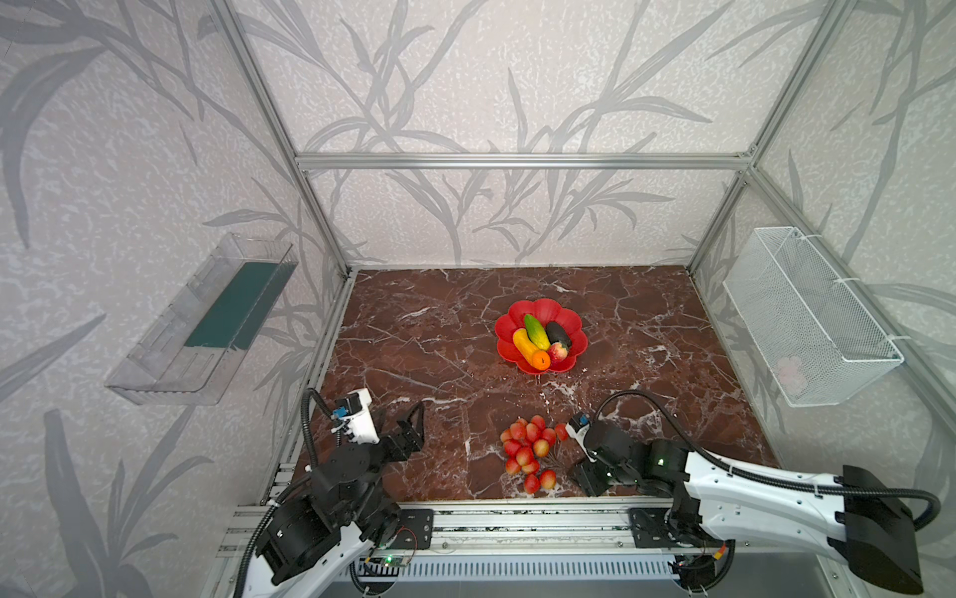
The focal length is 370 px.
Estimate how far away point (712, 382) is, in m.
0.980
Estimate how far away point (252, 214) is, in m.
0.833
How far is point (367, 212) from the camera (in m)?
1.103
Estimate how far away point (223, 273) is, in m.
0.749
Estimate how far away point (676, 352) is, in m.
1.037
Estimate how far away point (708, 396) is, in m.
0.952
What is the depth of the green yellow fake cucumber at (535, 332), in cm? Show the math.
Edges: (524, 315), (546, 349)
Physical span ~ 11.7 cm
Span in pixels = sqrt((546 - 524)**2 + (349 - 315)**2) = 40 px
Depth = focal length * physical span / span in pixels = 370 * 11.7 / 40 = 108.2 cm
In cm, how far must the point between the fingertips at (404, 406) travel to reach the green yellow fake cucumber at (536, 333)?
43.6
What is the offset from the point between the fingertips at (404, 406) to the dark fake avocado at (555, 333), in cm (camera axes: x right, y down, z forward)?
33.8, -11.4, 30.9
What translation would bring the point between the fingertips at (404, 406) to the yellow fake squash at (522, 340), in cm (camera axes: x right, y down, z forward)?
24.5, -9.5, 29.7
